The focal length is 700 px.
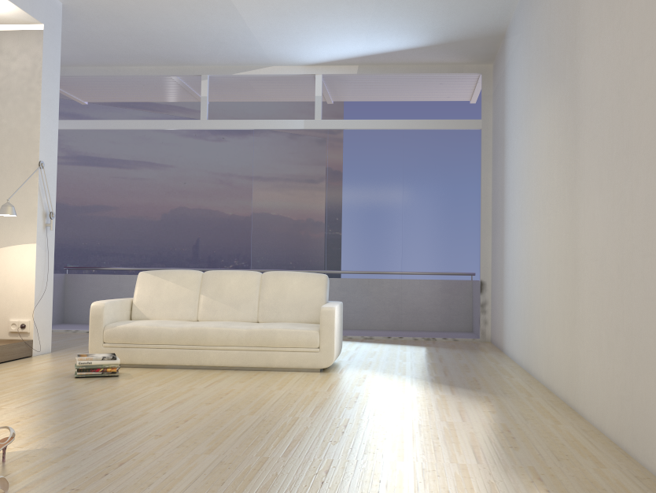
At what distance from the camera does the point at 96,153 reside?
13.5 m

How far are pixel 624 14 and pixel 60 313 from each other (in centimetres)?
923

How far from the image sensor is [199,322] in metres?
6.33

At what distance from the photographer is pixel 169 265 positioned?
14.2m

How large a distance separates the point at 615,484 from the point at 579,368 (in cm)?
152

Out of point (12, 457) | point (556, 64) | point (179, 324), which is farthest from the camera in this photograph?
point (179, 324)

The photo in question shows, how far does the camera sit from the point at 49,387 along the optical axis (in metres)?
5.06

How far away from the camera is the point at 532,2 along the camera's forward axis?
6084mm

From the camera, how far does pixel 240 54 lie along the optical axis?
886 cm

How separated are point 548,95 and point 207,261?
1039cm

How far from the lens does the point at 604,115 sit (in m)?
3.77

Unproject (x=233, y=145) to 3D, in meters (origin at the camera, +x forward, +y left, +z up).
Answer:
(15.08, 2.03, 2.17)

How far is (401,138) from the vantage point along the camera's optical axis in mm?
9106

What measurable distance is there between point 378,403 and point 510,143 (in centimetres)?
384

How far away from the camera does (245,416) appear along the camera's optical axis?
162 inches

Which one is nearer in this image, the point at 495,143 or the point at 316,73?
the point at 495,143

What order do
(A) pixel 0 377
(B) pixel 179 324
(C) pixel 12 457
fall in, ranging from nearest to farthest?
(C) pixel 12 457
(A) pixel 0 377
(B) pixel 179 324

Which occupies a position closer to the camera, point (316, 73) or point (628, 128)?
point (628, 128)

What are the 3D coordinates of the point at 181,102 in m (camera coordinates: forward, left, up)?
(14.90, 3.10, 3.04)

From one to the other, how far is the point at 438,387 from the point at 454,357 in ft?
6.48

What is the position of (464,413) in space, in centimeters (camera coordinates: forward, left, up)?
(426, -84, -102)

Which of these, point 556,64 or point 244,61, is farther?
point 244,61

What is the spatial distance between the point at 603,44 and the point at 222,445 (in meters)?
2.94
